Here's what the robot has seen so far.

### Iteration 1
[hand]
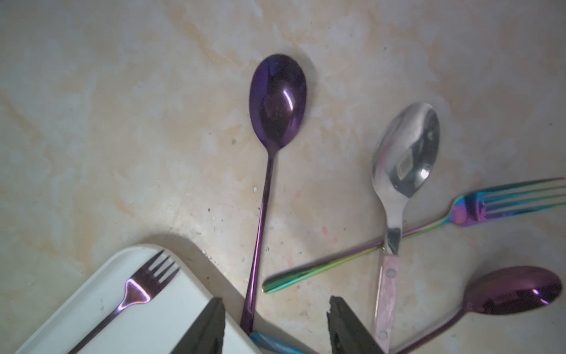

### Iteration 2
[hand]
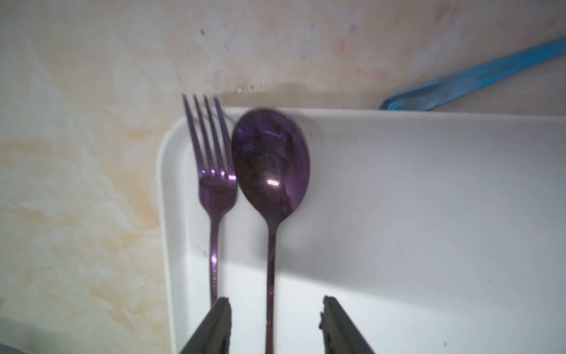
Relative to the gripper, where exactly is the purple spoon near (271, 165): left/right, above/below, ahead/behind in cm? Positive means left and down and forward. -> 0.5, -5.5, 1.8
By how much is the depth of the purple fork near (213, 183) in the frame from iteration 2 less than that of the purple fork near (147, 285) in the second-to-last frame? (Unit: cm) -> 4.8
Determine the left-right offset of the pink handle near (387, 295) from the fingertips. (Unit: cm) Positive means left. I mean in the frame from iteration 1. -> -8.2
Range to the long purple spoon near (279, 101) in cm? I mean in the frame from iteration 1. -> 13.0
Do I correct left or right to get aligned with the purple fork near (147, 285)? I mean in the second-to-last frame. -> left
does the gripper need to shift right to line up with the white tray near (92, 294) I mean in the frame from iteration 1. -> No.
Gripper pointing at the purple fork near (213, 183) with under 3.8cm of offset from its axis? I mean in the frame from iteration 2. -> No.
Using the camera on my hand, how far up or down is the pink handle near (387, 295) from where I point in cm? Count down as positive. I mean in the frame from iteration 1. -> 5.4
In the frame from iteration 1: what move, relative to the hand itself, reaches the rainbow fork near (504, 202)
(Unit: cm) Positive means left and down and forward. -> -16.3, -1.1, 6.1
